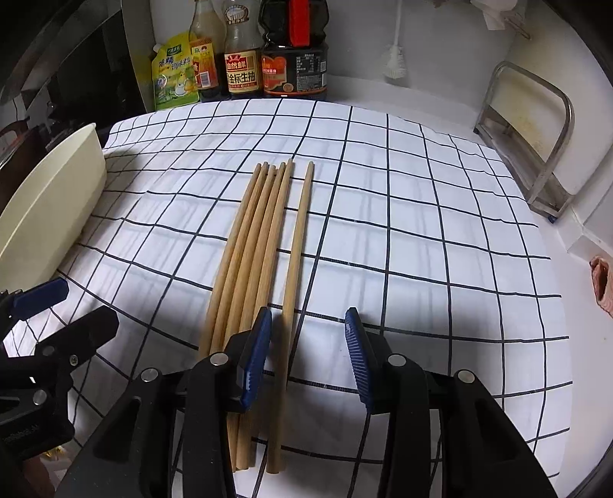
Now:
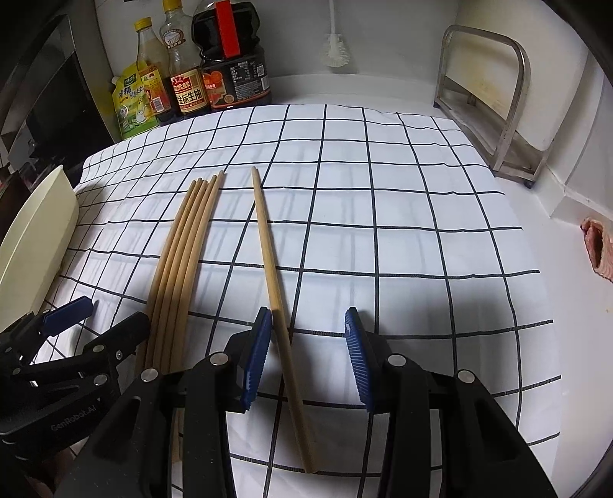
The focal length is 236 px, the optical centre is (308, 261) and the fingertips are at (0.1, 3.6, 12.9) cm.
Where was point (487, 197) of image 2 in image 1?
[525, 227]
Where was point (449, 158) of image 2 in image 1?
[495, 187]
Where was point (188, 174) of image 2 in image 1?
[248, 155]
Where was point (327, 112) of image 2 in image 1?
[389, 122]
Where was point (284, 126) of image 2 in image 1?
[349, 127]
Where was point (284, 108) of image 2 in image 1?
[347, 109]
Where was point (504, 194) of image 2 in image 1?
[538, 227]
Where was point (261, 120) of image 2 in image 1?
[324, 115]
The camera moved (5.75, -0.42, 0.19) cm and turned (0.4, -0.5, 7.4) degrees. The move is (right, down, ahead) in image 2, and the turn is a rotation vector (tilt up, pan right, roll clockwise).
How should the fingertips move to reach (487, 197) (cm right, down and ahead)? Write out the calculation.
Same point in image 1: (525, 227)
Lens distortion: too large to triangulate
Depth ≈ 15.4 cm
Right of the camera ≈ 15.5 cm
Down from the camera ≈ -5.5 cm
From the fingertips = (right, down, depth) − fingertips = (15.5, -5.5, 15.4) − (0.1, 3.6, 12.9) = (15.4, -9.1, 2.5) cm
Between the fingers? no
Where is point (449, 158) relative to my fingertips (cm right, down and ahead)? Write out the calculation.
Same point in image 1: (495, 187)
Lens distortion: too large to triangulate
Depth ≈ 18.9 cm
Right of the camera ≈ 14.2 cm
Down from the camera ≈ -10.4 cm
From the fingertips = (right, down, depth) − fingertips = (14.2, -10.4, 18.9) − (0.1, 3.6, 12.9) = (14.1, -14.0, 6.0) cm
Between the fingers? no
